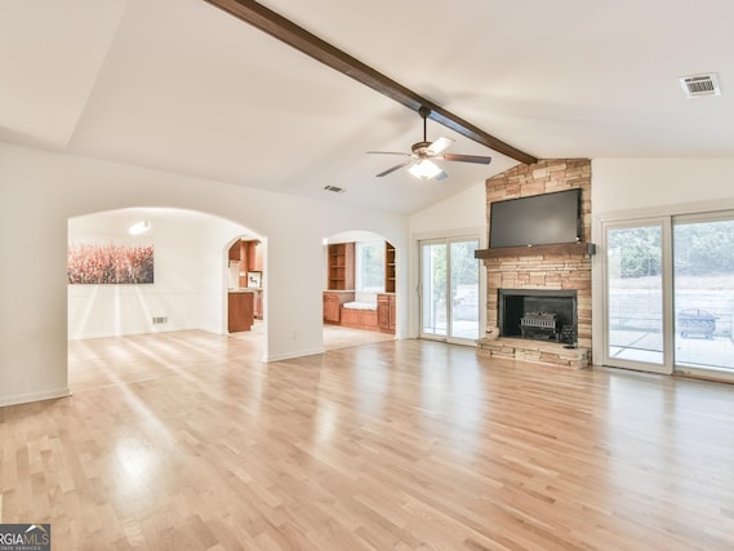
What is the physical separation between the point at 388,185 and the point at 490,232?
6.75 ft

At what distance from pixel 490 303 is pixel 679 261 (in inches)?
112

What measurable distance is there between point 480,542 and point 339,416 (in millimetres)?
2005

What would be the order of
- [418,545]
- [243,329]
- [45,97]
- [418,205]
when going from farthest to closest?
[243,329], [418,205], [45,97], [418,545]

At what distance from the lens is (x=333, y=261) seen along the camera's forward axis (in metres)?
12.0

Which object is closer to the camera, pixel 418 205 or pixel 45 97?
pixel 45 97

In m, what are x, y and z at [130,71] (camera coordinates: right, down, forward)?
(-1.92, -1.67, 3.21)

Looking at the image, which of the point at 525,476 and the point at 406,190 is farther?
the point at 406,190

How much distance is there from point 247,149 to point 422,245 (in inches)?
180

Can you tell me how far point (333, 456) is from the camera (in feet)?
9.46

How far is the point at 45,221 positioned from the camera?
4372mm

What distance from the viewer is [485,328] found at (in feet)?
23.1

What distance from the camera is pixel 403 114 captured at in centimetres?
433

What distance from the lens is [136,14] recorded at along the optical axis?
2.64 meters

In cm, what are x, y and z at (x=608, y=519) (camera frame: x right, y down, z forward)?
(132, 133, 204)

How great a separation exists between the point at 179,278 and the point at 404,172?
676 centimetres

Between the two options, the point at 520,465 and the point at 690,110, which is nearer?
the point at 520,465

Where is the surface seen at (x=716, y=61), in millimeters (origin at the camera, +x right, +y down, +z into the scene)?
(2450, -1500, 2589)

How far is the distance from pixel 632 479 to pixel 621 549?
2.69ft

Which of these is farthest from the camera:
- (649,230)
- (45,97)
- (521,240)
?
(521,240)

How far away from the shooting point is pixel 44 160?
4.37 m

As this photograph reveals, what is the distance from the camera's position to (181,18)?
2710 millimetres

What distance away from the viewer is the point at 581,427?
11.0ft
